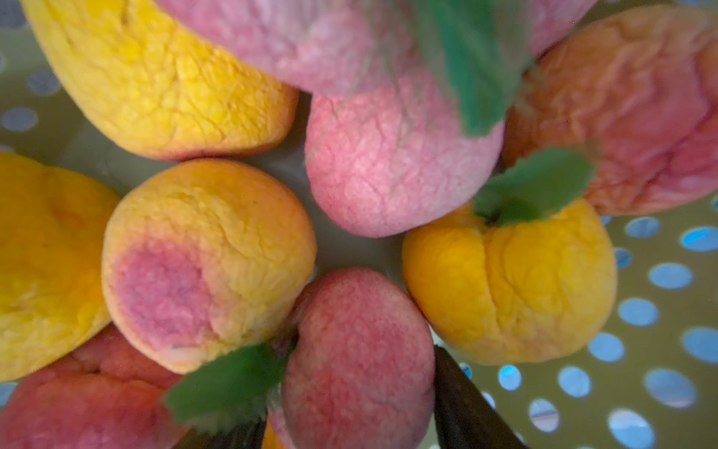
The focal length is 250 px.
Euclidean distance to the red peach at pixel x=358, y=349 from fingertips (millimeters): 32
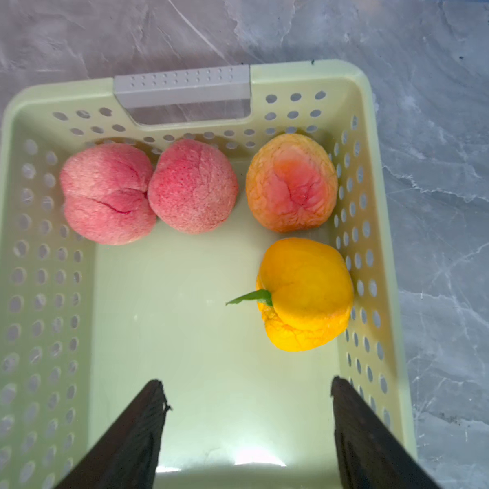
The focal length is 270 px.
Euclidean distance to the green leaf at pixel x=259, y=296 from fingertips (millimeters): 69
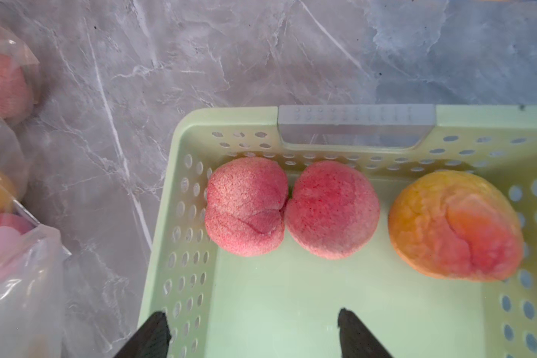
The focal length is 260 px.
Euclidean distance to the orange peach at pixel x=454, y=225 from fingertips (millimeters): 114
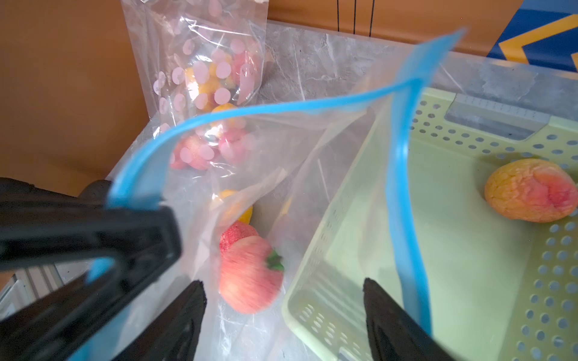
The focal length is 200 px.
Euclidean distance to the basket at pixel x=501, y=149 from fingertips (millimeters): 313
